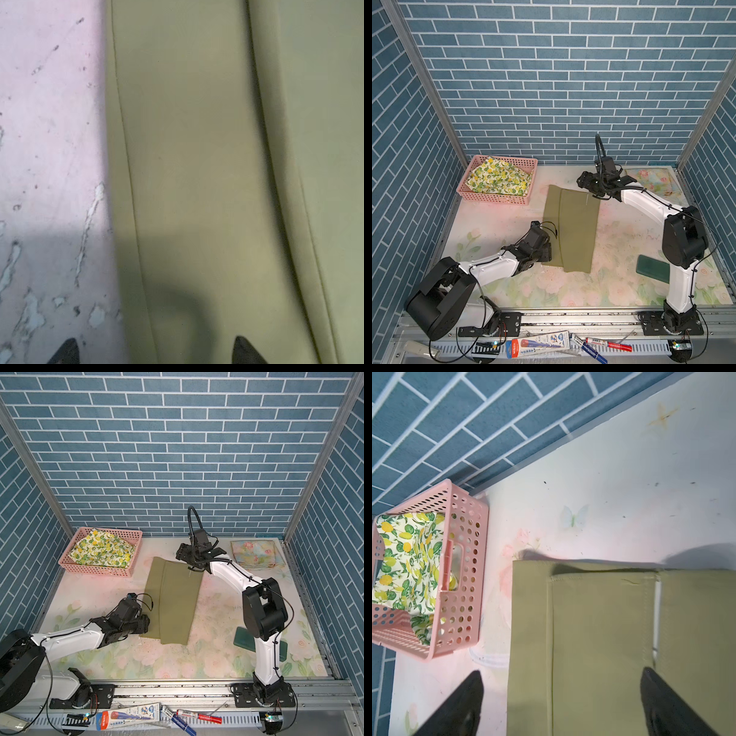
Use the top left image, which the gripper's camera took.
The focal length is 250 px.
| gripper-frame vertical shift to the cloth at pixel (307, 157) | up: 5 centimeters |
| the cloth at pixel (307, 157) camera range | 12 centimeters |
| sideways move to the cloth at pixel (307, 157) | right: 7 centimeters |
